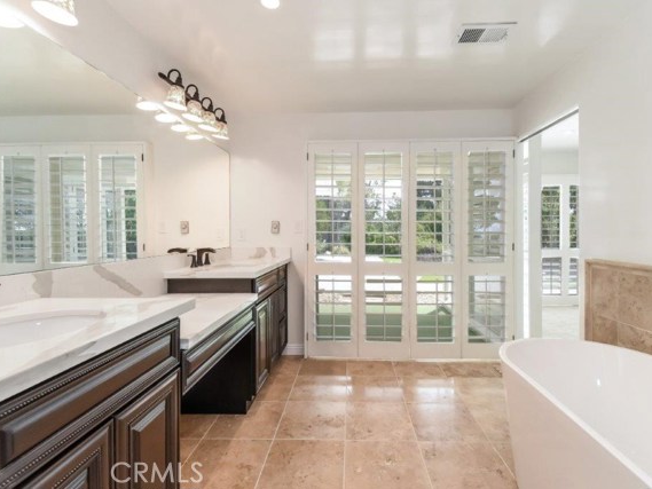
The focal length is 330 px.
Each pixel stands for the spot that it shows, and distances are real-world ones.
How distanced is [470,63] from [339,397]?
2540 millimetres

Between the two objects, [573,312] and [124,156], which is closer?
[124,156]

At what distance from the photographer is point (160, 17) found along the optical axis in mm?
1766

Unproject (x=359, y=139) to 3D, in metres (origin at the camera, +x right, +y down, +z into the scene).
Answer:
(0.32, -1.01, 3.19)

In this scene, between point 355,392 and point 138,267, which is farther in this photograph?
point 355,392

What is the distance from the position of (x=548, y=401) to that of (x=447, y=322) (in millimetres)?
1926

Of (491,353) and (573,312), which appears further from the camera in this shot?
(573,312)

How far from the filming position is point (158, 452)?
114 cm

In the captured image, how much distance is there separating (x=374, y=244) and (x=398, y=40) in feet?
5.46

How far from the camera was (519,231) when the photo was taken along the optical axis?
307 centimetres

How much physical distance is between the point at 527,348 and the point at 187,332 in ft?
5.69

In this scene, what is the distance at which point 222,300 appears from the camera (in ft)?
6.60

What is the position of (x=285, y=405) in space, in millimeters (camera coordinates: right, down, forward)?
(-280, 1128, 2315)

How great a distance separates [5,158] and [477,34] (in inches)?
93.6

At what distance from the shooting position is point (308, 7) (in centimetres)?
171

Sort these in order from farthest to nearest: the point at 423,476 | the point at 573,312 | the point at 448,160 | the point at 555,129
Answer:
1. the point at 573,312
2. the point at 555,129
3. the point at 448,160
4. the point at 423,476

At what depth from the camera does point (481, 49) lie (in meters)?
2.11

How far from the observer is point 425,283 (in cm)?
310

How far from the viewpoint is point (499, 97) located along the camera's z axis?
290cm

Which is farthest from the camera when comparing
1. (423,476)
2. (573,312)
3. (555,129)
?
(573,312)

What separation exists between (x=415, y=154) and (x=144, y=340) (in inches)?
107

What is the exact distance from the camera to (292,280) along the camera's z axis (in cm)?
327

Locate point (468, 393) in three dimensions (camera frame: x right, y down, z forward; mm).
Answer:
(1070, 1123, 2496)
